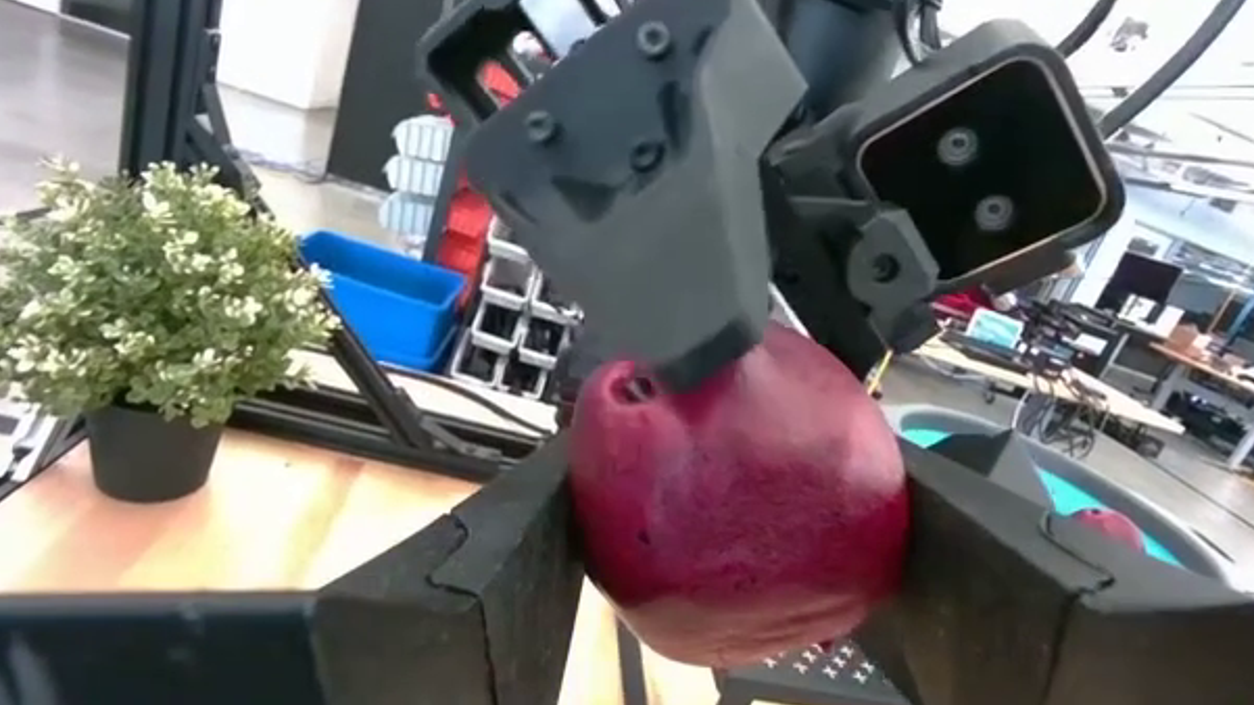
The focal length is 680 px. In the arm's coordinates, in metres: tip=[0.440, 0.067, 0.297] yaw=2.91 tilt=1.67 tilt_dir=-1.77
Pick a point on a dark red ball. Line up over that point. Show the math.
Dark red ball: at (745, 491)
Going straight down, the gripper lands: below the image
Error right in the image ≈ -0.003 m
Error up in the image ≈ -0.028 m (measured in the arm's xy plane; from this camera angle, the point appears above the landing spot)
Image right, in the arm's axes = (cos(yaw), sin(yaw)) = (cos(2.91), sin(2.91)) = (-0.973, 0.230)
Image up, in the arm's axes = (-sin(yaw), cos(yaw)) = (-0.230, -0.973)
Move = error right · image right + error up · image up = -0.003 · (-0.973, 0.230) + (-0.028) · (-0.230, -0.973) = (0.009, 0.027) m
Goal = tip + move = (0.440, 0.067) + (0.009, 0.027) = (0.449, 0.094) m
Length of the move = √(0.009² + 0.027²) = 0.028 m
Already lined up (within 0.02 m)? 0.028 ≥ 0.02, so no
